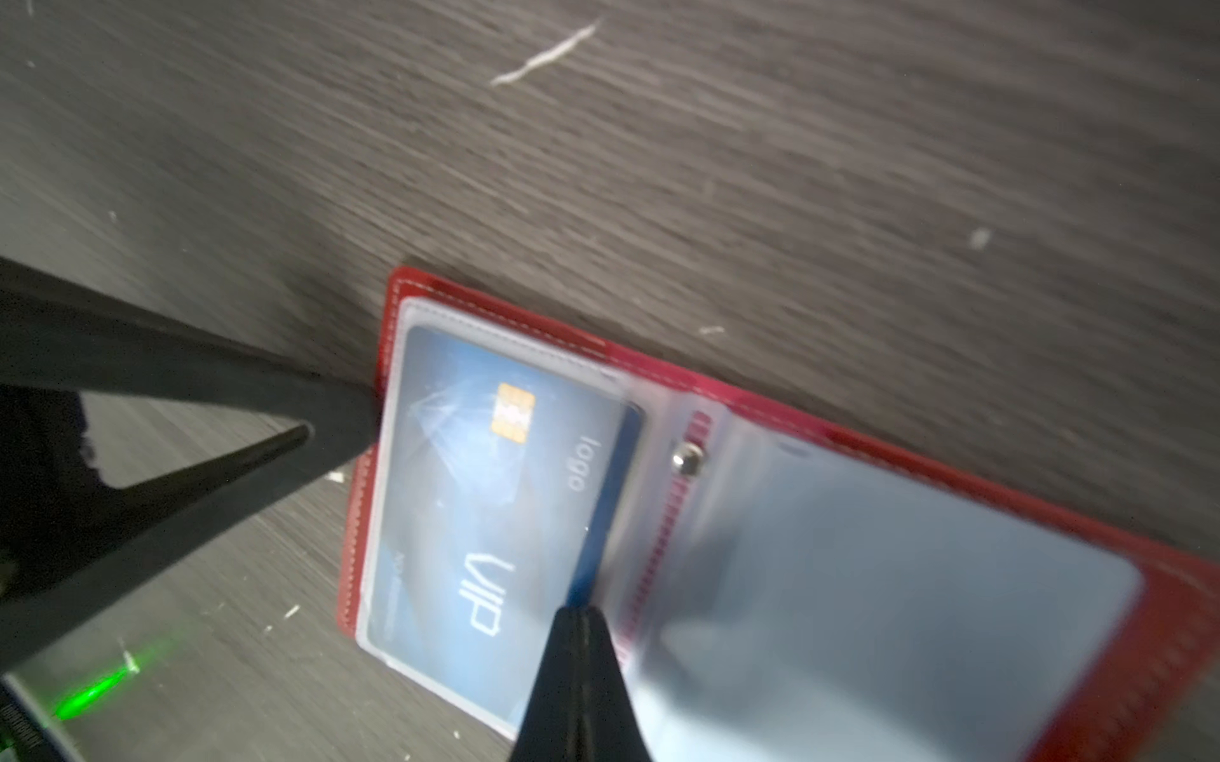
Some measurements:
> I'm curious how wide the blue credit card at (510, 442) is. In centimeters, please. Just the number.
5.4
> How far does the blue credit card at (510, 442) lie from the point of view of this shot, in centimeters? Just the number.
9.0
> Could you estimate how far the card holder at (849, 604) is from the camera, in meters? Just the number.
0.079
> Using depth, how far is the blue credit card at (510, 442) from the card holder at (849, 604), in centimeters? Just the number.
7.1
